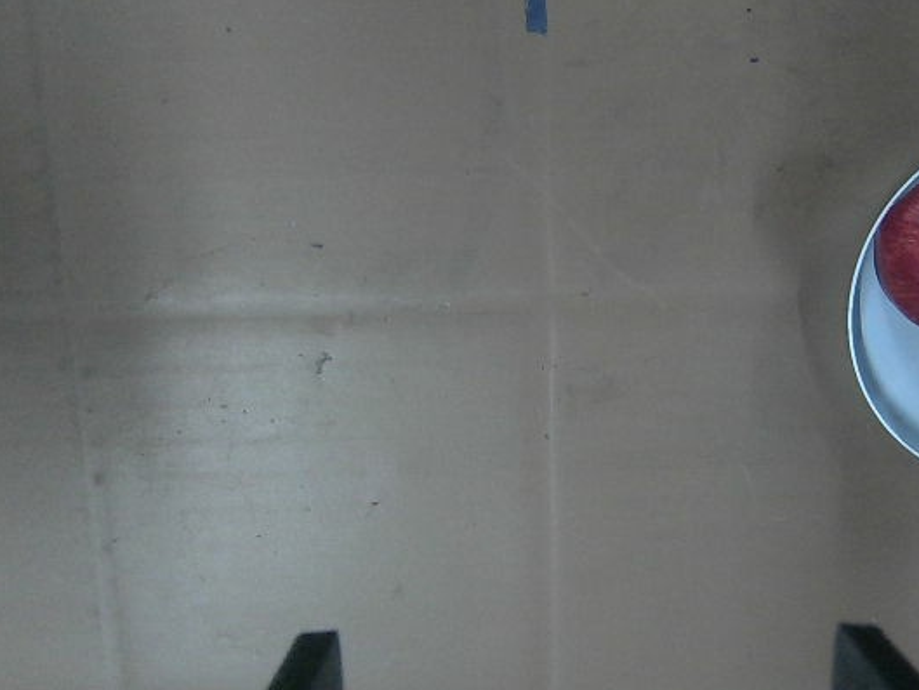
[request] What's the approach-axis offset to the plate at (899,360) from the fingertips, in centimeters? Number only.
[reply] 25.8
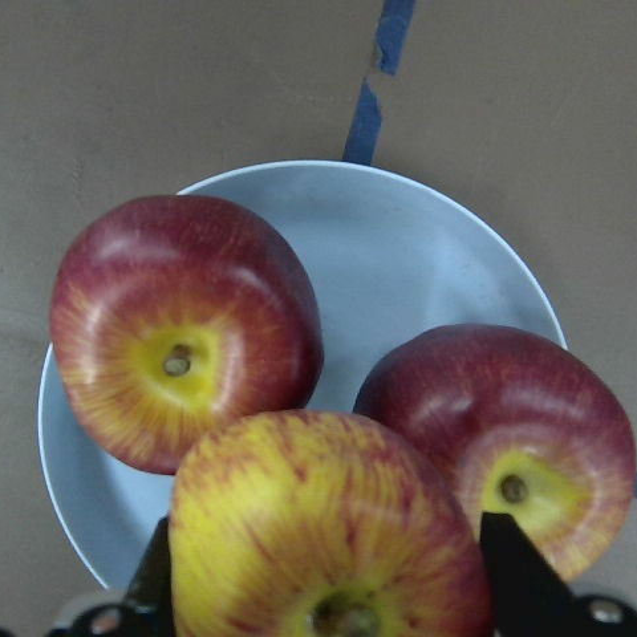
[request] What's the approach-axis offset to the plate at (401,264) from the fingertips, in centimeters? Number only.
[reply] 5.6
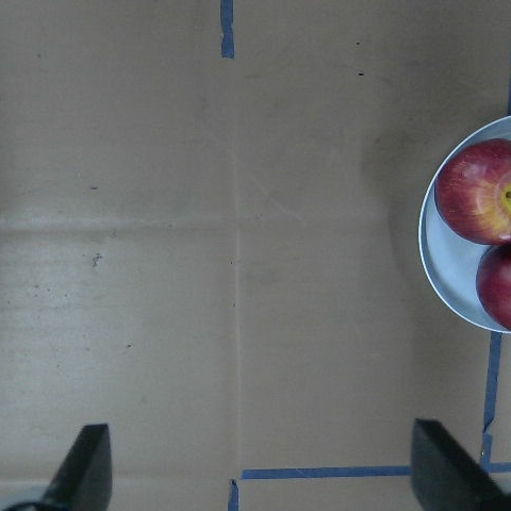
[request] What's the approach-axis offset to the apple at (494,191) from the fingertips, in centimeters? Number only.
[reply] 19.4
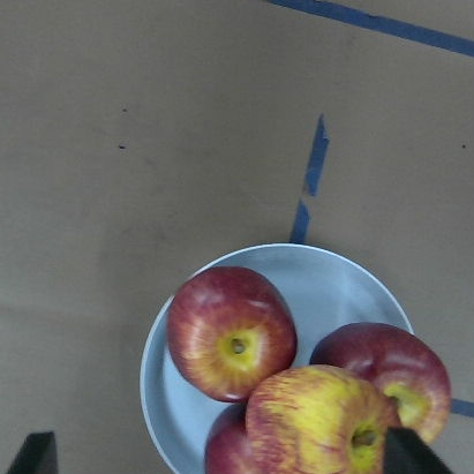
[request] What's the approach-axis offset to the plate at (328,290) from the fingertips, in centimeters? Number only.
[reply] 19.3
